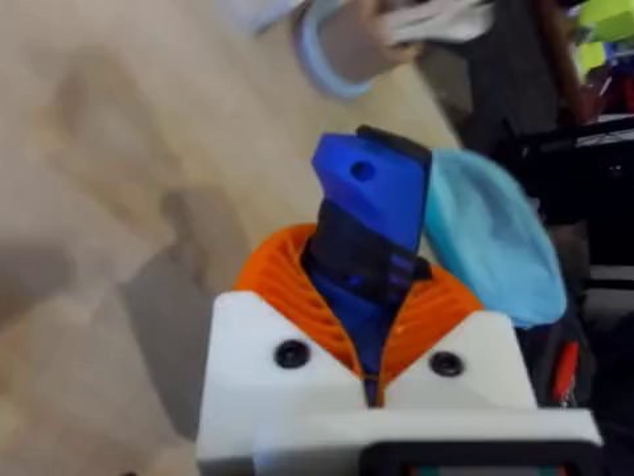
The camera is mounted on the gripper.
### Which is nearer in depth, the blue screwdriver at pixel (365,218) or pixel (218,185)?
the blue screwdriver at pixel (365,218)

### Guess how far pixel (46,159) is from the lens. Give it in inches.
9.6 inches

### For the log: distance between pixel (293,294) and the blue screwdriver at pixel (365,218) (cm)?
3.3 centimeters

